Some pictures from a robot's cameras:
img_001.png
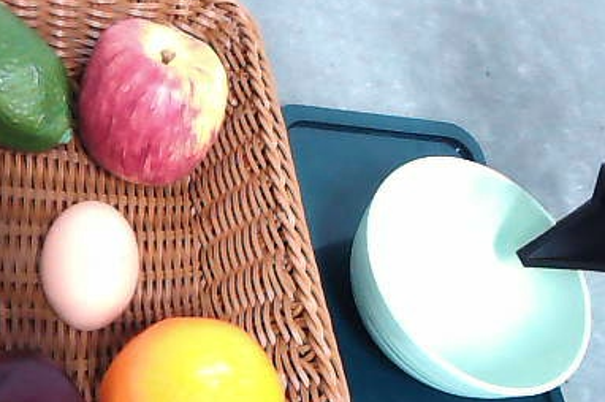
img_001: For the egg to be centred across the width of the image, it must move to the right.
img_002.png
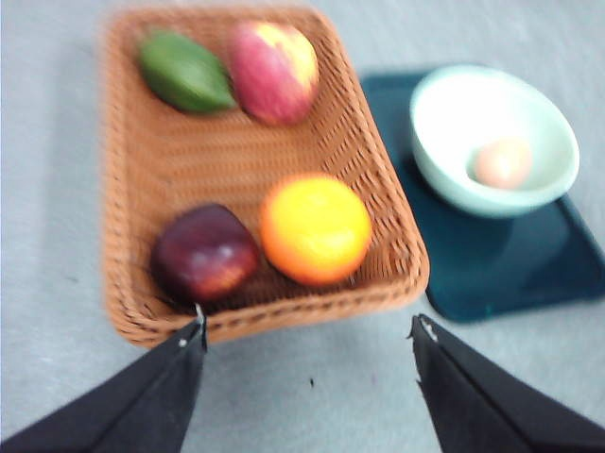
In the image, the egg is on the right.
